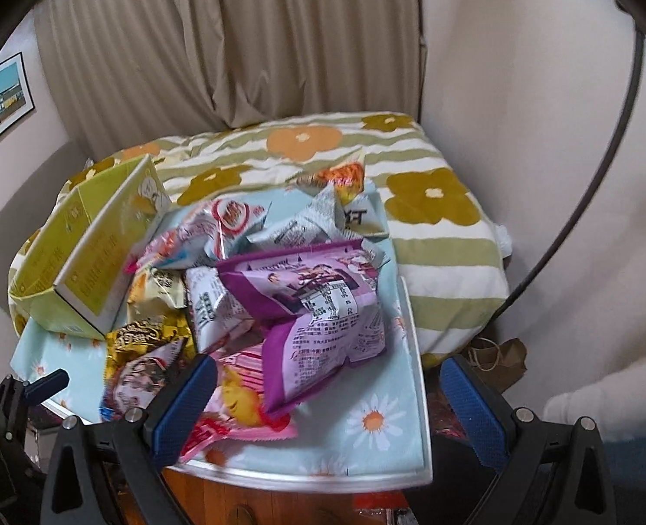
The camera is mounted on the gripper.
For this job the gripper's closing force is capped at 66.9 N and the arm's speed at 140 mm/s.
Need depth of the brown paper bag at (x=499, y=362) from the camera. 56.1 centimetres from the camera.
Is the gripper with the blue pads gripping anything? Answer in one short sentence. No, its jaws are open and it isn't gripping anything.
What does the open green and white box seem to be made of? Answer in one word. Cardboard
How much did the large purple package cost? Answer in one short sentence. I can't tell its price from the photo.
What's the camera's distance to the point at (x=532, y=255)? The depth is 54.3 centimetres.
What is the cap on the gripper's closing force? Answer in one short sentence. The closing force is capped at 66.9 N.
